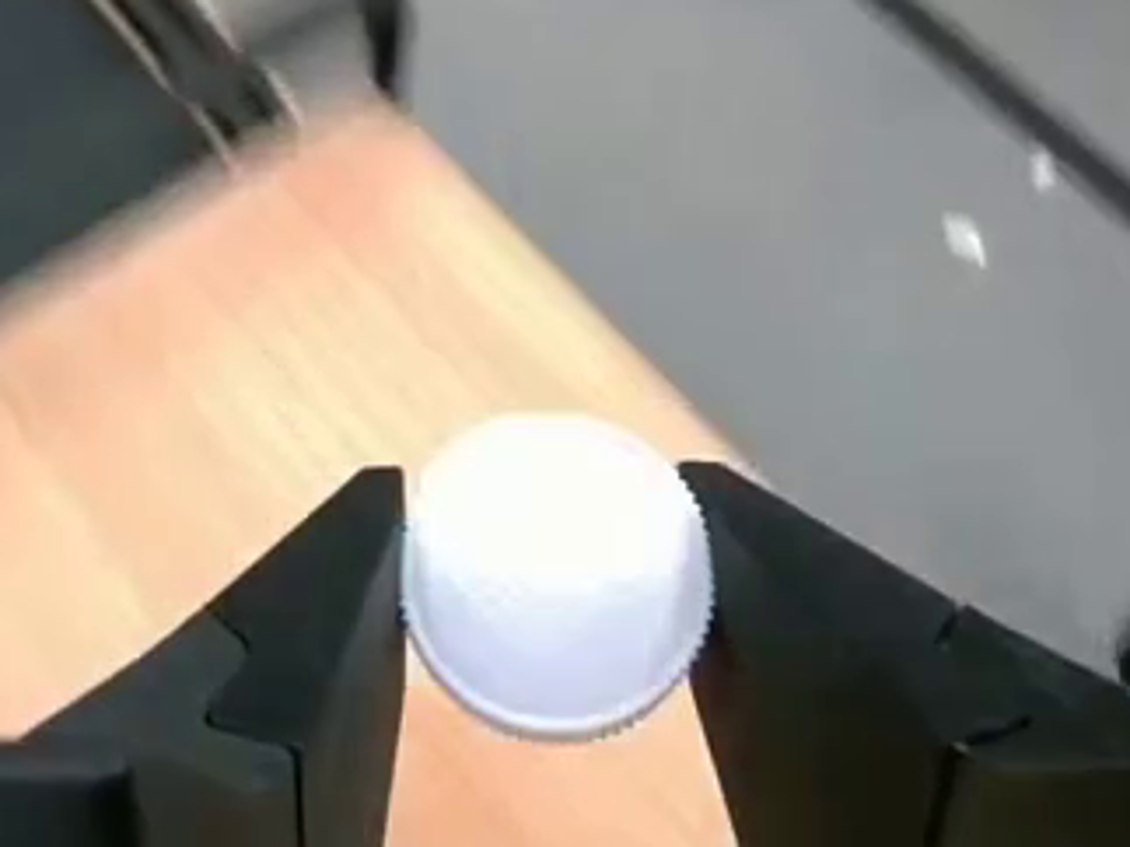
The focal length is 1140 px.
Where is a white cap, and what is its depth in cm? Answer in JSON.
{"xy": [554, 533], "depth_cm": 9.1}
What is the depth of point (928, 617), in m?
0.07
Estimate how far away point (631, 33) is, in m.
1.56
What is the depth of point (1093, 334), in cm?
139.0
